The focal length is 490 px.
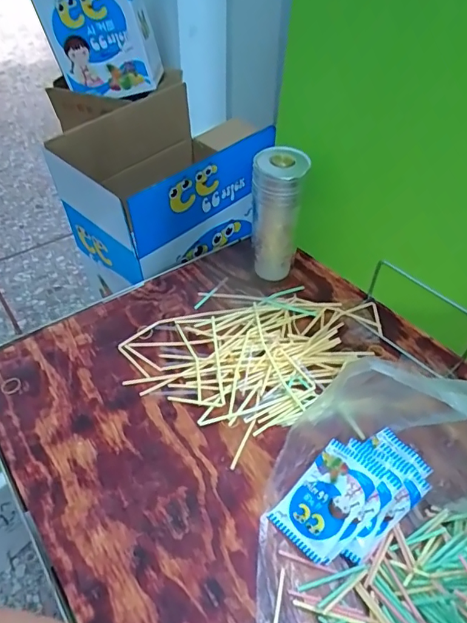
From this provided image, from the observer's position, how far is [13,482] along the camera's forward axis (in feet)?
1.67

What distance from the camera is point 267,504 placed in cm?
48.7

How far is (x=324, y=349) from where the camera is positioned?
2.004 feet

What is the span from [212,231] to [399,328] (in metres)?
0.35

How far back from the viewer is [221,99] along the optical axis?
6.255 feet

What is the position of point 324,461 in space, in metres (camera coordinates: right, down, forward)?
(0.094, 0.154, 0.499)

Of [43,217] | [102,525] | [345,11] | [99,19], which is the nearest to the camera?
[102,525]

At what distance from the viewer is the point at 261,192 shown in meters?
0.58

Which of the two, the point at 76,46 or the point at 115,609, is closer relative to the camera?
the point at 115,609

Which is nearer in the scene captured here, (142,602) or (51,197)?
(142,602)

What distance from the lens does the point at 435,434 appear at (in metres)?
0.50

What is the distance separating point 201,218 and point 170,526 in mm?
472

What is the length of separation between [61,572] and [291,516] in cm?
22.1

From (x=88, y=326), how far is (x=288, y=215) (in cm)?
30.0

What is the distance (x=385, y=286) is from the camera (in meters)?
0.66

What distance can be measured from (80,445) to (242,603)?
23.3cm

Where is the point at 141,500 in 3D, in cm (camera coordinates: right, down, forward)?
(-9.4, 19.3, 49.8)

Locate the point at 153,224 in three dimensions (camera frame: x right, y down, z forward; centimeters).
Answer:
(-11.8, -12.7, 71.4)

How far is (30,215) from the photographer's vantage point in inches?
70.95

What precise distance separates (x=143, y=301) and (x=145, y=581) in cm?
35.1

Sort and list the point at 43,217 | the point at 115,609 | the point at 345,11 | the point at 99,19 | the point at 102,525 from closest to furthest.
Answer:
the point at 115,609
the point at 102,525
the point at 345,11
the point at 99,19
the point at 43,217

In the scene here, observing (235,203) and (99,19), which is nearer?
(235,203)

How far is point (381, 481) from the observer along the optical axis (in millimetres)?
468
